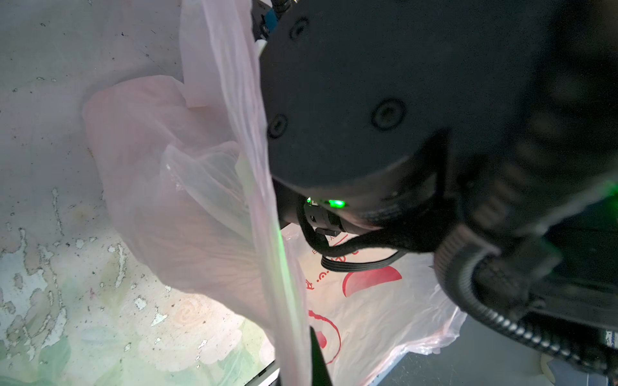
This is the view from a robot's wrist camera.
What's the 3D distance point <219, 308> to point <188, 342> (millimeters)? About 45mm.
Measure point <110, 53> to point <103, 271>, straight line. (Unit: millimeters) About 209mm.
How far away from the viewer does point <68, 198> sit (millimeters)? About 208mm.
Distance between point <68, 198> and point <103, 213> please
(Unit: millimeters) About 30mm.
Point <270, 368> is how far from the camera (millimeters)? About 283mm.
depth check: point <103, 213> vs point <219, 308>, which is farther Point <219, 308>.
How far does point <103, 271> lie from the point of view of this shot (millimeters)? About 218mm.
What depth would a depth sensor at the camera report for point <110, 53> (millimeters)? About 223mm.
